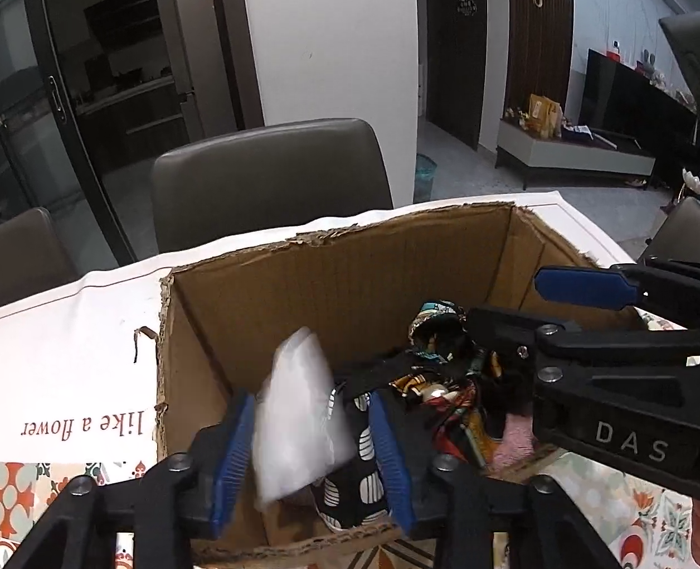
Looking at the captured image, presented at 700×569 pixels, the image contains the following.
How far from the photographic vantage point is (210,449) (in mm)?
79

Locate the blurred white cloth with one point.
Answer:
(299,423)

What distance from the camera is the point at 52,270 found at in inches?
15.90

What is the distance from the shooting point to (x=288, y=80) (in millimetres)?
1013

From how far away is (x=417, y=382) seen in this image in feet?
0.671

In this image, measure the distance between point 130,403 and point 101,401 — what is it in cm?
3.9

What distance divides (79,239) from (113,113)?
1882 mm

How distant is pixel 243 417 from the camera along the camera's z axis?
99 millimetres

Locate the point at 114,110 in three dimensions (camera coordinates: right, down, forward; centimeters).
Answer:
(-203.1, -163.2, 224.2)

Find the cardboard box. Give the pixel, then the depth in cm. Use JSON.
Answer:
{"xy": [344, 289], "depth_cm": 21.3}

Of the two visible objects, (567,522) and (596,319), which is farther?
(596,319)

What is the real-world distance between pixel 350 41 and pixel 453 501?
126.6cm

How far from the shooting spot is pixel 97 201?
112.0cm

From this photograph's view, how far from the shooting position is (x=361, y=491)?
0.486 feet

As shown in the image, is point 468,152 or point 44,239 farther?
point 468,152

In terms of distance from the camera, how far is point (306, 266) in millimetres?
193

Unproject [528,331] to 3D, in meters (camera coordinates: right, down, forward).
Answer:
(0.063, 0.015, 0.109)

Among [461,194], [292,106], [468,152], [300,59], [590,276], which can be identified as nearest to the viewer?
[590,276]

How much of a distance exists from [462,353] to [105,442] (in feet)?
1.017
